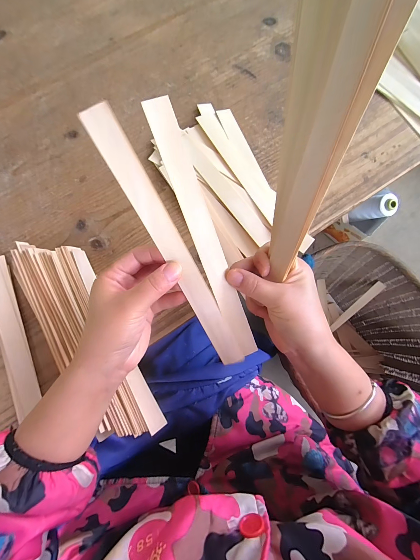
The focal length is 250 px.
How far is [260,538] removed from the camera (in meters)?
0.178

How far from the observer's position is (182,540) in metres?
0.178

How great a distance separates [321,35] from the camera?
165mm

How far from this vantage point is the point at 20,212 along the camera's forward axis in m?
0.352

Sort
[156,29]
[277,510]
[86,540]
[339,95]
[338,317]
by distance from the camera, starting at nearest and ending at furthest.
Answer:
[339,95] < [277,510] < [86,540] < [156,29] < [338,317]

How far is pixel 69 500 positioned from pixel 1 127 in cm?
50.4

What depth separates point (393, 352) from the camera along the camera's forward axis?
2.138ft

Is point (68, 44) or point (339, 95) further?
point (68, 44)

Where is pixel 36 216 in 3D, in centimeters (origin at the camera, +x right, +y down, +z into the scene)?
(-24.8, -9.0, 35.1)

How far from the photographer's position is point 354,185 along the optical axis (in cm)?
34.8

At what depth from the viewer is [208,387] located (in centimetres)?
37.0

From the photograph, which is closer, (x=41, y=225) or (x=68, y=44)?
(x=41, y=225)

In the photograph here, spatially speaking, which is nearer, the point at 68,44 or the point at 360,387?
the point at 360,387

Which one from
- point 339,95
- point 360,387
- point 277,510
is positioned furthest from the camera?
point 277,510

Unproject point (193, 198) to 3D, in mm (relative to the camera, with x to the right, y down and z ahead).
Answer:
(-14, -70, 212)

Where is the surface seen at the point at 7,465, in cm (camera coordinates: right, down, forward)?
(-14.9, 13.6, 18.1)

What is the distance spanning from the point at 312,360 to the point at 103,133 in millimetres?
255

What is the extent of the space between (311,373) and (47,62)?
0.609 metres

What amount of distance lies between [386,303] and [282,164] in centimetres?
57.9

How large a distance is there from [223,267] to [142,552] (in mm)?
228

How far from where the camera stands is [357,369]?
24.2cm

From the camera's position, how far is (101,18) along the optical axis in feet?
1.410

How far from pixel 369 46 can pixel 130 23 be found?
474 mm
